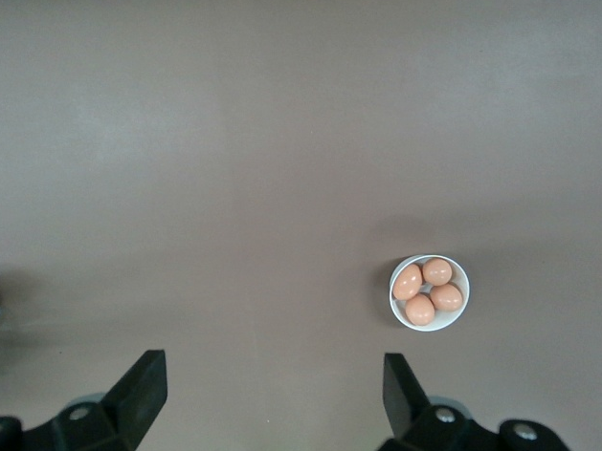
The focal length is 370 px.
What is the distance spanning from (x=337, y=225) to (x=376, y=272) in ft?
0.32

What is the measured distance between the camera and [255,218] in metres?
0.56

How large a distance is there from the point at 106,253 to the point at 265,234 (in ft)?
0.81

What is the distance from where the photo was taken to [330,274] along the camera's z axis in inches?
22.86

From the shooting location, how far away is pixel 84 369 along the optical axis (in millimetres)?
603

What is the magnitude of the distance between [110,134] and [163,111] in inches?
3.32

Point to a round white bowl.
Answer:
(431,292)

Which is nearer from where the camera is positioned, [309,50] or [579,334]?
[309,50]

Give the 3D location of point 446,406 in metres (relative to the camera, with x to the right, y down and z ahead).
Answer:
(0.043, 0.054, 0.108)

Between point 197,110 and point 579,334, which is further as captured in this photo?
point 579,334

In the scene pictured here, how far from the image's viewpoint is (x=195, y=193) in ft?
1.81

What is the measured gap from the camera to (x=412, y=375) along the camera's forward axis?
12.5 cm

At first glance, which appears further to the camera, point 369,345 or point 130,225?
point 369,345

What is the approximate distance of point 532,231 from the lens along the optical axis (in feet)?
1.88

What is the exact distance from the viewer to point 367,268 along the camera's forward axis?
0.58 metres

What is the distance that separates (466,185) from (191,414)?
58.2 centimetres

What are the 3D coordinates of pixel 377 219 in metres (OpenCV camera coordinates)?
(0.117, -0.009, 0.565)

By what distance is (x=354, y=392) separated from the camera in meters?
0.62
